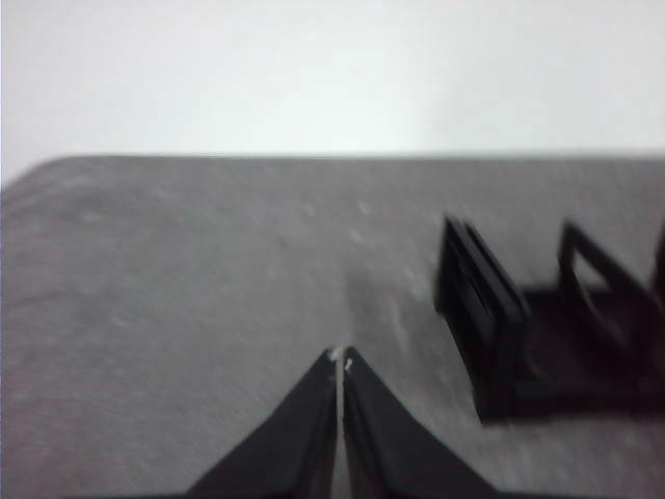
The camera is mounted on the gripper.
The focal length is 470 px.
The z-distance from the camera to pixel (228, 250) is 465 millimetres.
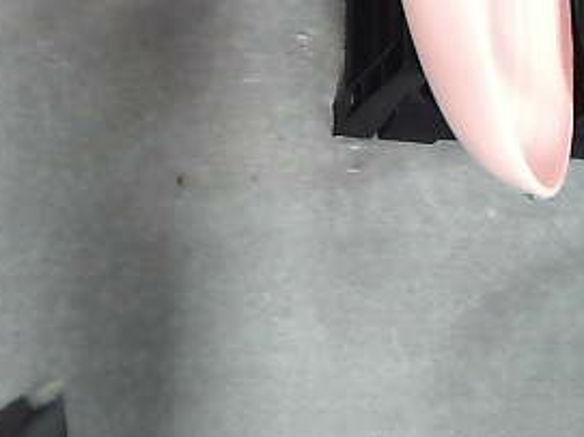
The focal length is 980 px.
The z-distance from the camera to pixel (326, 233) is 377 millimetres.
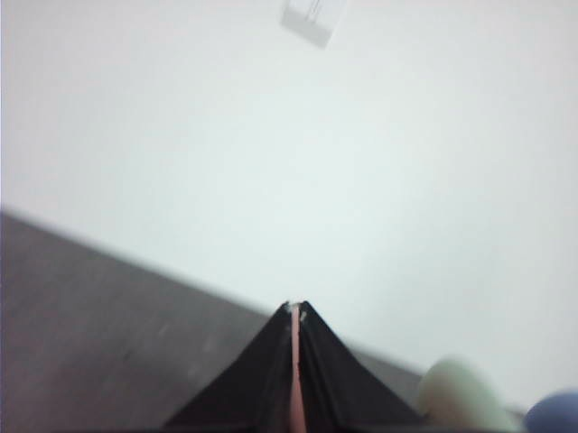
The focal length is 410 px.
The z-distance from the camera to pixel (161, 373) is 463 millimetres.
